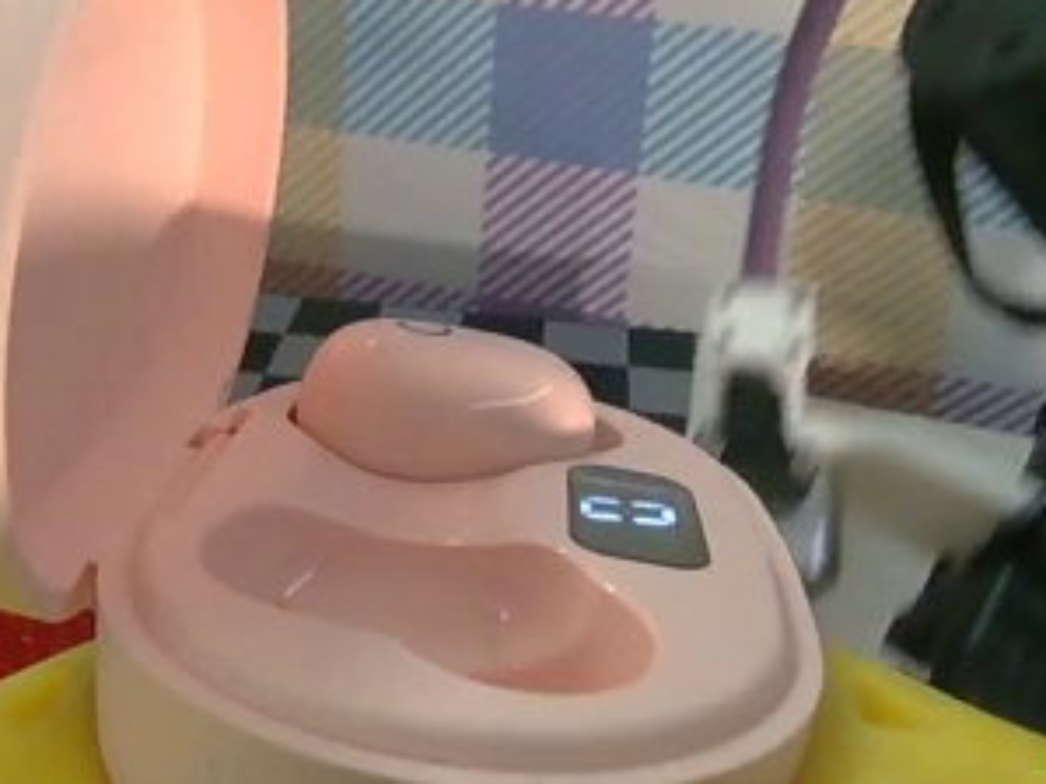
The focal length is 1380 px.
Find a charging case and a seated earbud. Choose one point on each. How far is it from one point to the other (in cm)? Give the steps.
Charging case: at (470, 635), depth ≈ 7.1 cm
Seated earbud: at (446, 397), depth ≈ 8.7 cm
Gap across the image ≈ 1.0 cm
Depth gap = 8.7 - 7.1 = 1.6 cm
Straight-line distance = √(gap across the image² + depth gap²) = √(1.0² + 1.6²) = 1.9 cm
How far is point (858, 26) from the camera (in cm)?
70.7
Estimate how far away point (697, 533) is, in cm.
8.1
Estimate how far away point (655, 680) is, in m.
0.063
